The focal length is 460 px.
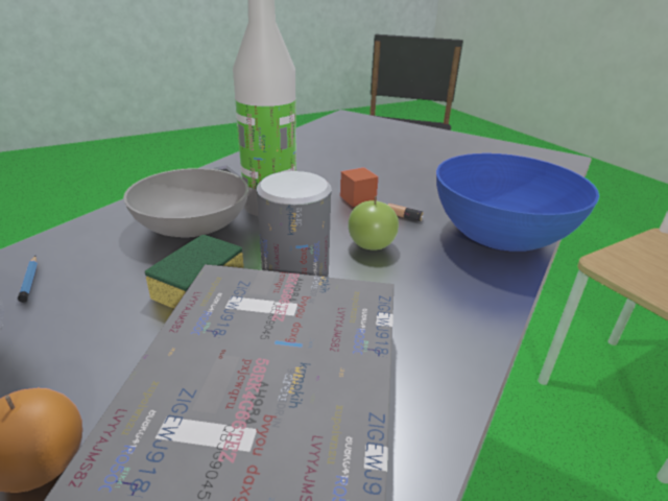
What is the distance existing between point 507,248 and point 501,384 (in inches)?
8.22

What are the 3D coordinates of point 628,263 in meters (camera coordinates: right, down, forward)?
(0.800, 0.035, 1.250)

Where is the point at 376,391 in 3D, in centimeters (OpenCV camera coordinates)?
(2.9, 9.5, 31.1)

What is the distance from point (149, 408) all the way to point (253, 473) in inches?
3.30

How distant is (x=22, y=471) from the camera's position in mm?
272

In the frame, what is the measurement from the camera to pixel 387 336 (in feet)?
1.175

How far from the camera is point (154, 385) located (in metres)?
0.310

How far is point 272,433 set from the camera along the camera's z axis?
28.1cm

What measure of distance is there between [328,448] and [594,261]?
1.214m

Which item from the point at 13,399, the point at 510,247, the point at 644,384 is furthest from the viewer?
the point at 644,384

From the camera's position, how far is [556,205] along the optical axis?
0.611m

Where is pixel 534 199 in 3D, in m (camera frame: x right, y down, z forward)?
(0.277, -0.070, 0.636)

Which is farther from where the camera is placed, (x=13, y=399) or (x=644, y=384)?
(x=644, y=384)

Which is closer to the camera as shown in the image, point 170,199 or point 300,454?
point 300,454

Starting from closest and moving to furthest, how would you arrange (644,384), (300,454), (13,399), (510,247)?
1. (300,454)
2. (13,399)
3. (510,247)
4. (644,384)

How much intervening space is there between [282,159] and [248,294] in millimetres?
252

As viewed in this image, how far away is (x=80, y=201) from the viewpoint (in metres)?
2.483

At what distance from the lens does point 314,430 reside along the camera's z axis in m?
0.284

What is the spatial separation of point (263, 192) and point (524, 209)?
387 mm

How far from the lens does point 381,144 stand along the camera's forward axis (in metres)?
0.906

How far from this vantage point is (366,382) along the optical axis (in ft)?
1.043

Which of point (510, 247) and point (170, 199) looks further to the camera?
point (170, 199)

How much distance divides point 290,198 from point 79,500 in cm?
27.6
